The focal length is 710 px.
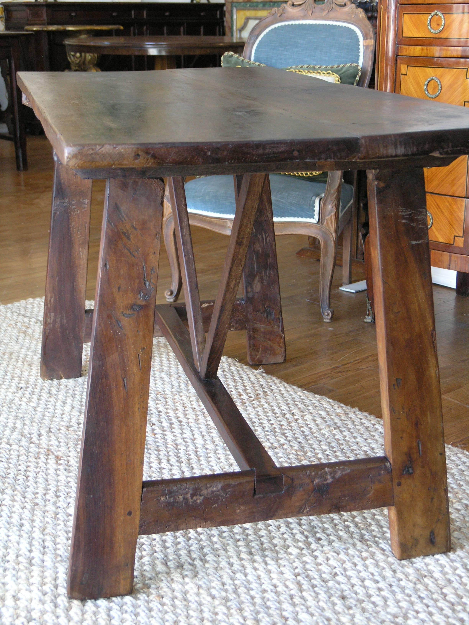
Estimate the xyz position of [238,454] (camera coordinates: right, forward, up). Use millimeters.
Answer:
(6, 1119, -224)

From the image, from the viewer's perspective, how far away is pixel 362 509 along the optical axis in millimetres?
1025

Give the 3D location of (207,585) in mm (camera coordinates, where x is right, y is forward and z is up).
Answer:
(-38, 994, -381)

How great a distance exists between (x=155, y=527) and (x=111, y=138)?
53cm

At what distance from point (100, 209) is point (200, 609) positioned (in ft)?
9.31

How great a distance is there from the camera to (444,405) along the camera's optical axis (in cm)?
158

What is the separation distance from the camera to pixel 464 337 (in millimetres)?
1969

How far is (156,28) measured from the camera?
22.5 ft

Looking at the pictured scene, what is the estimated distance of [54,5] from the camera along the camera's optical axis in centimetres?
626

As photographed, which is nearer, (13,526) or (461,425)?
(13,526)

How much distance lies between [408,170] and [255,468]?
0.47 meters

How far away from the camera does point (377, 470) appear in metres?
1.02

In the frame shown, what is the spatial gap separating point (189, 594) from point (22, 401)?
76cm

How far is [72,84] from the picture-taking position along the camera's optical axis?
1.29 meters

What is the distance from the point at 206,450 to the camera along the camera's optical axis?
1.36m

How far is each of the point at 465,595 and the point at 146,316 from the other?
0.58 meters

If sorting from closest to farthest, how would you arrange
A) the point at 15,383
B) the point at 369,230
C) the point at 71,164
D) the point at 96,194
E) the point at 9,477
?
1. the point at 71,164
2. the point at 369,230
3. the point at 9,477
4. the point at 15,383
5. the point at 96,194

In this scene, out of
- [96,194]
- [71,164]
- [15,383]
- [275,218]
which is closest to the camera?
[71,164]

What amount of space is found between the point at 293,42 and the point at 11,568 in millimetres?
1827

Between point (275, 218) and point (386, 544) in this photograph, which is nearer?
point (386, 544)

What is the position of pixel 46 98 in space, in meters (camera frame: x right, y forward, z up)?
(-0.29, 1.08, 0.32)

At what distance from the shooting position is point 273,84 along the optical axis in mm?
1381
